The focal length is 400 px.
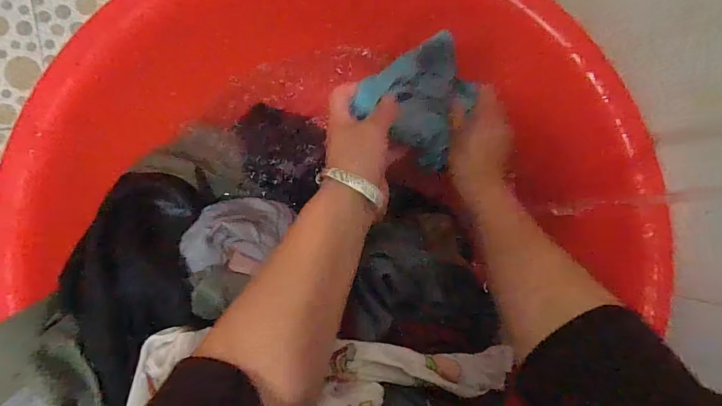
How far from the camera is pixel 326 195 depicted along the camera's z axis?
0.956 feet

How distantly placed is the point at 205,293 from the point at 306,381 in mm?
140

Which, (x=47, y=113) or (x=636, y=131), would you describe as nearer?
(x=47, y=113)

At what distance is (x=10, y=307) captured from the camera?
30.4 cm

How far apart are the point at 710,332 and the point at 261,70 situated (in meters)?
0.496

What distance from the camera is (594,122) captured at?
35.5cm

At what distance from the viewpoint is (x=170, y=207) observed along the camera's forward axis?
1.203ft

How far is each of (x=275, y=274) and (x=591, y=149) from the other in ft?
0.991

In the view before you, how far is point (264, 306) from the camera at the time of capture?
0.789 feet

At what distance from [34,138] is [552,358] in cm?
42.8

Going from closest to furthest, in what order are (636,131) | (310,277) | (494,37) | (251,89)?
(310,277)
(636,131)
(494,37)
(251,89)

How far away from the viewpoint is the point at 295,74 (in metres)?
0.450

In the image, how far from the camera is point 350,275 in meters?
0.292

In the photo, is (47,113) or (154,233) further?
(154,233)

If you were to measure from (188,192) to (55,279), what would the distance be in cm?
12.5

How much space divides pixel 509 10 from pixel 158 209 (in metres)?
0.370

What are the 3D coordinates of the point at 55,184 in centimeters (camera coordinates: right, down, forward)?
(-24.5, -1.5, 31.7)

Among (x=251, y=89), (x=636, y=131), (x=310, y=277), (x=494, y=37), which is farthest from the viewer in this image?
(x=251, y=89)

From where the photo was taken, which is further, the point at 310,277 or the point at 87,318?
the point at 87,318

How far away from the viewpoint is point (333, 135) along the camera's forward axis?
333mm

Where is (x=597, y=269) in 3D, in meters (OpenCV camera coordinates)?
(0.217, 0.062, 0.363)

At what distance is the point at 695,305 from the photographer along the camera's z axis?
356 millimetres

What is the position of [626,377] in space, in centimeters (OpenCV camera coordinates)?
(17.5, 11.5, 26.1)
